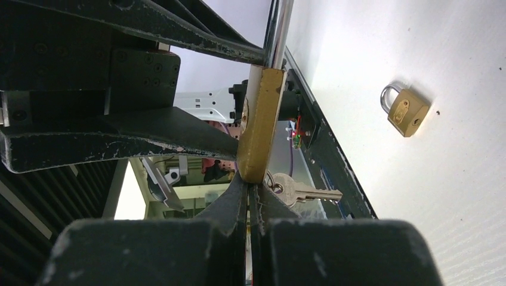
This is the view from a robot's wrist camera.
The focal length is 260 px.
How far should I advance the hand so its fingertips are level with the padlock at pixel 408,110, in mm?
96
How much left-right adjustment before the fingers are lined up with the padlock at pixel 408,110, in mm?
right by 150
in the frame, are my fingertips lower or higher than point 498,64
lower
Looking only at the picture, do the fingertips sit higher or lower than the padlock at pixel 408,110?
lower
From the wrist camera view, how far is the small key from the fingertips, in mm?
29
